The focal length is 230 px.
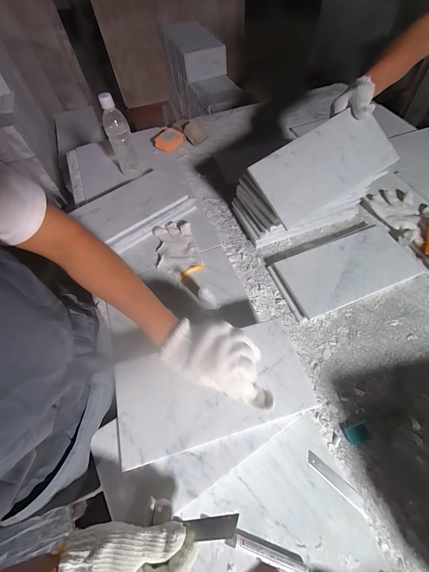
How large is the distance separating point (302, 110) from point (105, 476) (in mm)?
1239

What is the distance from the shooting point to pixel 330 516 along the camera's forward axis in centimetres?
34.4

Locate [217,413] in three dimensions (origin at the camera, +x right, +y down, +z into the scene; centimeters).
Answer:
(0.4, 19.8, 35.2)

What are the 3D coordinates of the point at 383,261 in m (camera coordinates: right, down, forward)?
(0.399, -0.059, 0.533)

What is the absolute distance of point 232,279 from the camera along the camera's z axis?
0.542 meters

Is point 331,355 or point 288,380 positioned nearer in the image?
point 288,380

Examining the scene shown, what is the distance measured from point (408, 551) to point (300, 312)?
0.385 metres

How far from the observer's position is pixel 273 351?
1.276 feet

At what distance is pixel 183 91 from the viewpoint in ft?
5.868

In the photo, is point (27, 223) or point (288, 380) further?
point (288, 380)

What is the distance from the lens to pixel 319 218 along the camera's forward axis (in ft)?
1.961

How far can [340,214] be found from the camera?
2.019 feet

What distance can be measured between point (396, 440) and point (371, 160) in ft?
1.803

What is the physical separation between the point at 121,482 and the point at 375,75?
1.012 m

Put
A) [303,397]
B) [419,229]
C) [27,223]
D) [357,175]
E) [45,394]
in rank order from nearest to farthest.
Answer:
1. [45,394]
2. [27,223]
3. [303,397]
4. [357,175]
5. [419,229]

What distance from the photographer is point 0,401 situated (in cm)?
16.5

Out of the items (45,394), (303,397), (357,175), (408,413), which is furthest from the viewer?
(357,175)

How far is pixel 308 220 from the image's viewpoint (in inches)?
23.05

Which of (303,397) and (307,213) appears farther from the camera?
(307,213)

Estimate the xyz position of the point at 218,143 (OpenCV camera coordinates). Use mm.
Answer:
(13, -516, 816)

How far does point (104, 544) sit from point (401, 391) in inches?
20.23

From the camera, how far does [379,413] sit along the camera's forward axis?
412mm

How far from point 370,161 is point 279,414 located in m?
0.544
